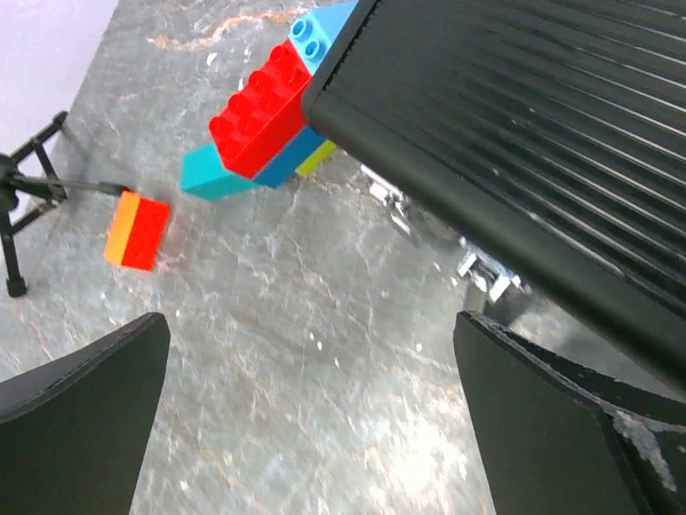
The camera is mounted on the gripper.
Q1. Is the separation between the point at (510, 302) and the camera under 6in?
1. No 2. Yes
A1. 1

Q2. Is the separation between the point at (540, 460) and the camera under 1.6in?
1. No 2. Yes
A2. 1

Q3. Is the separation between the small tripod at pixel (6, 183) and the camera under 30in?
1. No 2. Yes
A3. 2

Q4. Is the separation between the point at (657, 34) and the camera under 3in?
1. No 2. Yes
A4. 1

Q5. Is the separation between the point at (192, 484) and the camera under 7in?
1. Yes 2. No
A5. 2

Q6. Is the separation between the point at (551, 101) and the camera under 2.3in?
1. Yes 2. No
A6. 2

